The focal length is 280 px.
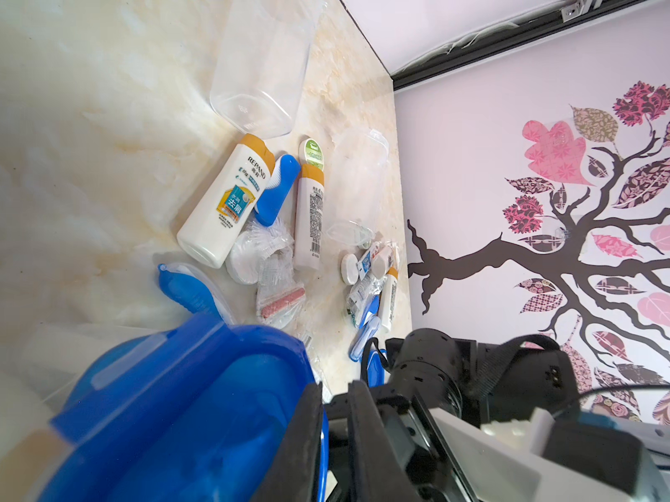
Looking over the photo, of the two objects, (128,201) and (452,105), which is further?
(452,105)

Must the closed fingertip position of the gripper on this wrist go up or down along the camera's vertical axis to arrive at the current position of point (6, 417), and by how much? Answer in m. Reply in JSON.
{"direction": "down", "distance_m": 0.027}

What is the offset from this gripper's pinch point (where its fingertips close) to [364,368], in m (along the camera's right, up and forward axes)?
(0.049, -0.130, 0.366)

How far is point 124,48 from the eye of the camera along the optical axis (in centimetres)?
18.2

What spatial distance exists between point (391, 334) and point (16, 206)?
575 millimetres

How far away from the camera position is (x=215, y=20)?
24.7cm

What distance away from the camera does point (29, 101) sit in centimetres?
14.2

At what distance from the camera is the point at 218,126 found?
24.6cm

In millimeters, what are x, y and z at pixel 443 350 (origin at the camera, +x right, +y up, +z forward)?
(92, -79, 243)

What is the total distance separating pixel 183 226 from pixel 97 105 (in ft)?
0.275

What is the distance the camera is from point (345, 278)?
0.428m

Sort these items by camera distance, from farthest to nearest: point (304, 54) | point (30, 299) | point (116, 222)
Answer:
point (304, 54) → point (116, 222) → point (30, 299)

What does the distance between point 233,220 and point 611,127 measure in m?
0.812

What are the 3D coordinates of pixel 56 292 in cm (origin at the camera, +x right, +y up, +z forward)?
(-15.0, -2.1, 15.0)

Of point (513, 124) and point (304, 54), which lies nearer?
point (304, 54)

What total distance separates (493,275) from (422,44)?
0.581 metres

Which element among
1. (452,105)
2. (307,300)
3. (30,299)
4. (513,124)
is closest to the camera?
(30,299)

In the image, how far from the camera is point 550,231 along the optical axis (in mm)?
668

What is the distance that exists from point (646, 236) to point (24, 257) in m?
0.921

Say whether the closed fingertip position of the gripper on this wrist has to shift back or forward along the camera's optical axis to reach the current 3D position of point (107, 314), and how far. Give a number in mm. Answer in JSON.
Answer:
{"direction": "forward", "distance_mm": 72}

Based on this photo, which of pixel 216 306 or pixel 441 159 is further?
pixel 441 159

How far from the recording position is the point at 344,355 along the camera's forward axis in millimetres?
425

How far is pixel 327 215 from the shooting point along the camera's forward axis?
15.39 inches

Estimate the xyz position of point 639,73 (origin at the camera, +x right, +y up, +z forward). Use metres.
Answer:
(0.636, 0.348, 0.582)

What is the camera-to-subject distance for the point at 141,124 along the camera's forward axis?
0.623ft

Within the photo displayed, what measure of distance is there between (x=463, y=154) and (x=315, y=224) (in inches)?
23.40

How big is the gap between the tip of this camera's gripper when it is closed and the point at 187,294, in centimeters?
14.8
